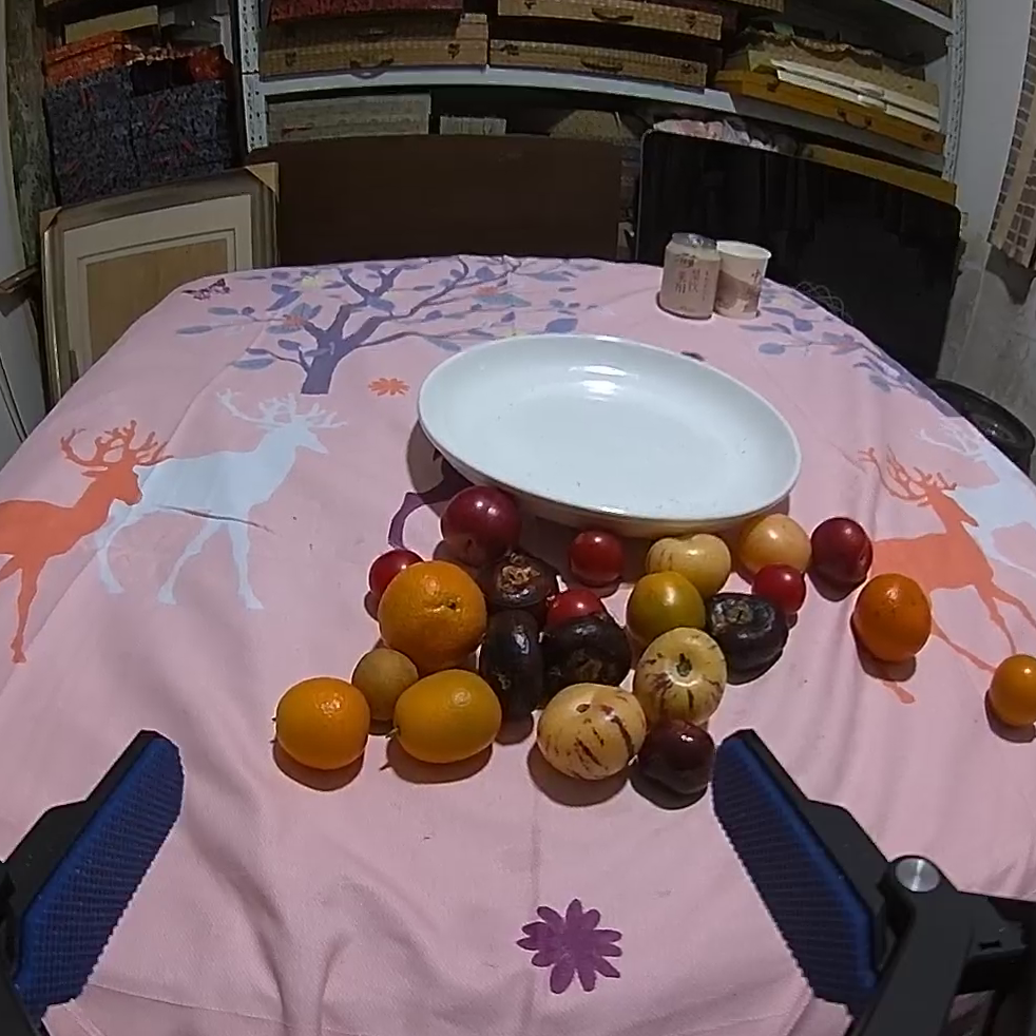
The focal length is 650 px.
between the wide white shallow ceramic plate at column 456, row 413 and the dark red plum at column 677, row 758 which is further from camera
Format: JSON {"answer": "wide white shallow ceramic plate"}
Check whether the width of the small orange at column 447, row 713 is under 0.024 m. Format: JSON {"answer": false}
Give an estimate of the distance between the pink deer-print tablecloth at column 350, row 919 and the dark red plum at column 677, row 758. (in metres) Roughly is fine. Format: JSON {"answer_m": 0.13}
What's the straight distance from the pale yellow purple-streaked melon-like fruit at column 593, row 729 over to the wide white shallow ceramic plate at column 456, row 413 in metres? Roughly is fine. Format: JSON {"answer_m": 0.27}
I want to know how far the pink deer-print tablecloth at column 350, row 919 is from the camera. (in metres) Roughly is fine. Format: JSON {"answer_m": 0.19}
